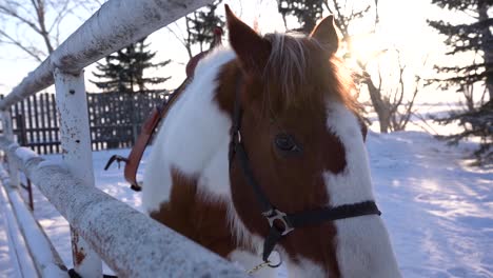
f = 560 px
> How far away does the metal halter buckle at column 281, row 219 sit from the point where this was shot? Report lengths in mm. Roughly is fine.
1111 mm
